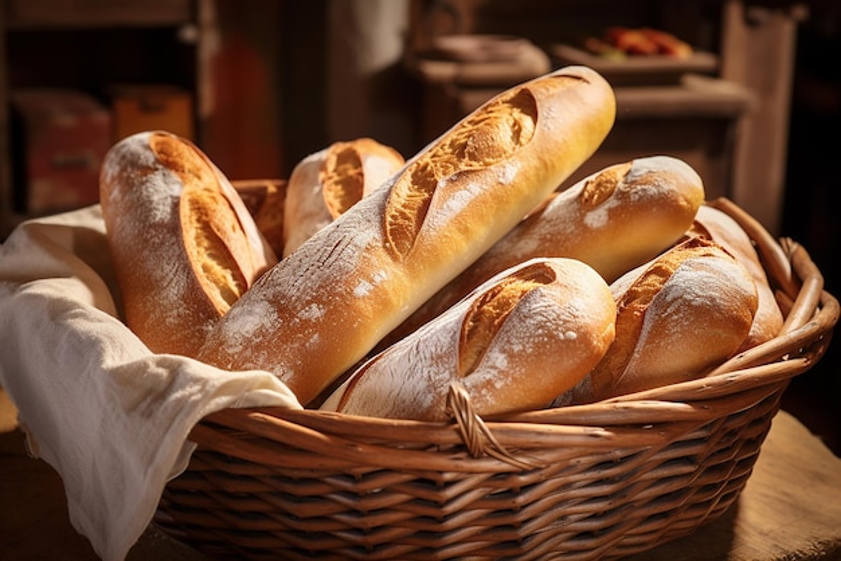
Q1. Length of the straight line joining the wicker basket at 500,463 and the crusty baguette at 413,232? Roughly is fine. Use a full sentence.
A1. Measured point to point, the wicker basket at 500,463 and the crusty baguette at 413,232 are 10 inches apart.

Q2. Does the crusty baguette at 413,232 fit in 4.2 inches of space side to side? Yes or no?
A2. yes

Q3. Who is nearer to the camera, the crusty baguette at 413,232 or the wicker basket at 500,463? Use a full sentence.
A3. Weighing the crusty baguette at 413,232 against the wicker basket at 500,463 for camera distance, the nearer is the wicker basket.

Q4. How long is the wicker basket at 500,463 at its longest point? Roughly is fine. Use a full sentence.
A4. The true length of the wicker basket at 500,463, not its pixel size, is 15 inches.

